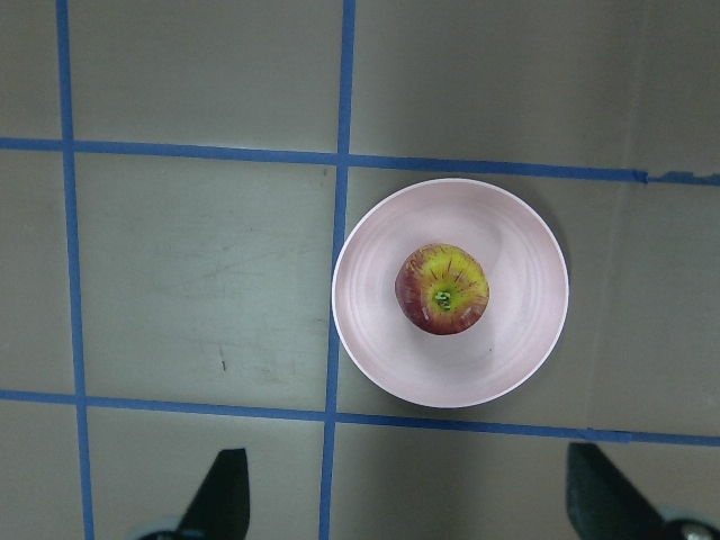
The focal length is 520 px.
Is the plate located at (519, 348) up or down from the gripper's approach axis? Move down.
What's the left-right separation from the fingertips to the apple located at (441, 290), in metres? 0.047 metres to the right.
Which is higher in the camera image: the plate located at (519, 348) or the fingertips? The plate located at (519, 348) is higher in the camera image.
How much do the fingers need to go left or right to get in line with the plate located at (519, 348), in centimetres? It comes to 12.6 centimetres to the right.
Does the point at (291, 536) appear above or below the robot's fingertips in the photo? The point at (291, 536) appears below the robot's fingertips in the photo.
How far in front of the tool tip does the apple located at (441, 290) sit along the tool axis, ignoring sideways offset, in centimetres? Estimated 23.6 centimetres.
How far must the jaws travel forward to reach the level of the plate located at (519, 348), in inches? The plate located at (519, 348): 11.7 inches.
